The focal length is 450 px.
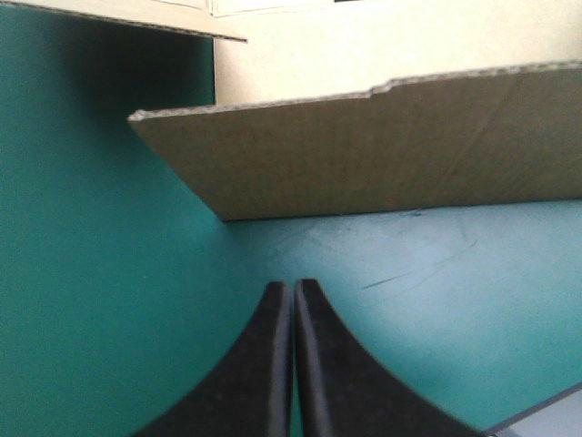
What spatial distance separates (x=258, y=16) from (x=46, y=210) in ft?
0.44

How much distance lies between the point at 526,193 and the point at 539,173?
2.5 cm

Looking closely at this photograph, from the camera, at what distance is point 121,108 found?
0.705 ft

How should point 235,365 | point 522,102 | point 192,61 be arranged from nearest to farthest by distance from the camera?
point 235,365 < point 522,102 < point 192,61

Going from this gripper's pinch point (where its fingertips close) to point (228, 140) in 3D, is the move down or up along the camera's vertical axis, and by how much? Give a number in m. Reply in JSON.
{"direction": "up", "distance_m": 0.046}

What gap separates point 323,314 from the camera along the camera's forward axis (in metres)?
0.10

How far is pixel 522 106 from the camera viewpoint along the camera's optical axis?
108mm

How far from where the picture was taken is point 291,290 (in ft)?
0.59

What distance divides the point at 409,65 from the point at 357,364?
6.36 inches

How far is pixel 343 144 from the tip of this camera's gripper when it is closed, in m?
0.05

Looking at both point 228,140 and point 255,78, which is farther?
point 255,78

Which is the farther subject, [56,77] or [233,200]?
[56,77]

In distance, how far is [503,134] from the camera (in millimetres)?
122

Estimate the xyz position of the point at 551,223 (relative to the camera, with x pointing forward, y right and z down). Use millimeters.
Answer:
(186, 108, 11)

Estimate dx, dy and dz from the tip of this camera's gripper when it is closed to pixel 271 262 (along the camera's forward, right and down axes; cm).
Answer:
(7.4, -0.8, -0.3)

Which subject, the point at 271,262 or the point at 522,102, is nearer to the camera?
the point at 522,102

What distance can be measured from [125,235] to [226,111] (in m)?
0.12

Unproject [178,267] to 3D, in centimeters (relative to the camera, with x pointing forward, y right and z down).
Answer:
(19.8, -4.8, 3.1)

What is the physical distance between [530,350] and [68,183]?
8.28 inches

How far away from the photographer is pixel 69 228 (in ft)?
0.68

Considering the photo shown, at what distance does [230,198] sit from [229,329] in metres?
0.06

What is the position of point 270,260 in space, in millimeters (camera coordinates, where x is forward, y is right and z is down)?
(195, -7, 28)

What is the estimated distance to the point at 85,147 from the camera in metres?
0.21

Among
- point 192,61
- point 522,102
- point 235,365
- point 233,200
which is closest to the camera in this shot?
point 235,365

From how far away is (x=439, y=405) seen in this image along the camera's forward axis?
177mm

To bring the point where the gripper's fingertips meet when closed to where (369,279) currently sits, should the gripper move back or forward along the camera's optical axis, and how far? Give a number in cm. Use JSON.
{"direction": "forward", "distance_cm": 6.9}

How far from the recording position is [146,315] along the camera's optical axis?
0.640ft
